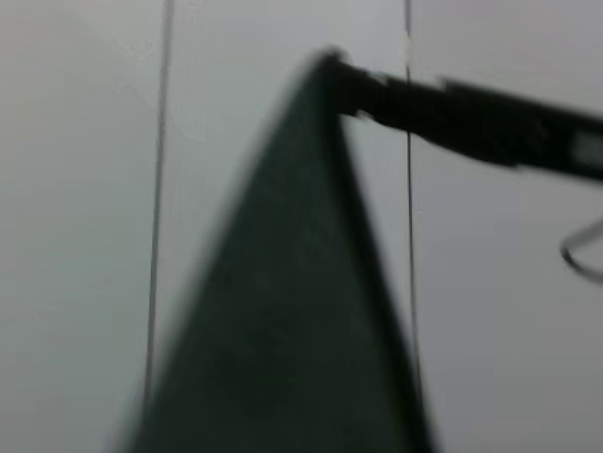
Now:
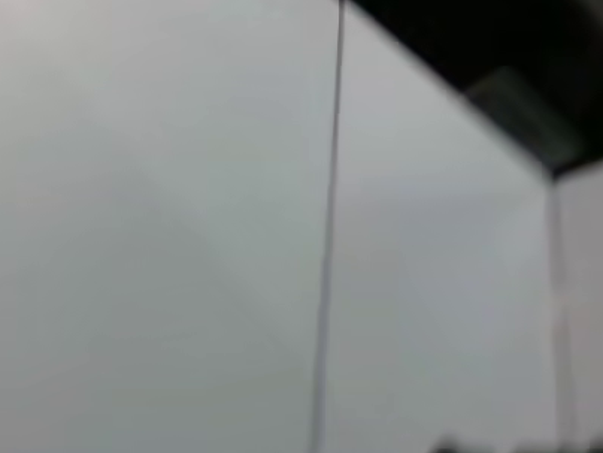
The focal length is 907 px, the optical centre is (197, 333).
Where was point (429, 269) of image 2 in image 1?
[271, 12]
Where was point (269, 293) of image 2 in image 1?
[100, 25]
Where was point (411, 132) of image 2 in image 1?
out of view
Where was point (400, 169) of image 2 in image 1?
out of view
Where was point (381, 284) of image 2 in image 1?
[221, 24]
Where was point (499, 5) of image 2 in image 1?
out of view
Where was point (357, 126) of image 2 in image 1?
out of view
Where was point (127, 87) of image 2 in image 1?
out of view
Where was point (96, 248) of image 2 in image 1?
out of view
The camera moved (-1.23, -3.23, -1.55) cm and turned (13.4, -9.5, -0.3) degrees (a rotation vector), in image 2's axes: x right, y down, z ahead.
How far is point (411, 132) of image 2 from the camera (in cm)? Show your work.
In image 1: out of view, so can't triangulate
Depth ≈ 90.7 cm
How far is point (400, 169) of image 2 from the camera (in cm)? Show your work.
In image 1: out of view, so can't triangulate
Depth ≈ 87.6 cm
